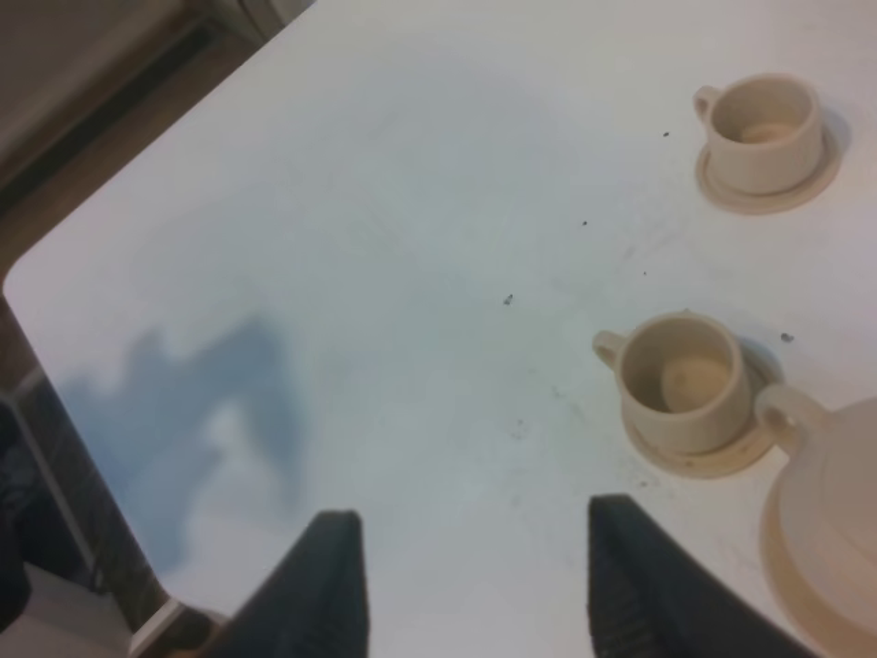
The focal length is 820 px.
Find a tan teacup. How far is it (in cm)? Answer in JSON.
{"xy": [762, 122], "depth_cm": 44.1}
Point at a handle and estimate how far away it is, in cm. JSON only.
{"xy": [607, 343], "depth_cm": 40.9}
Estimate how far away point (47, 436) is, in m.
1.654
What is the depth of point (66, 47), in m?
2.198
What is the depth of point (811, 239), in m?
0.437
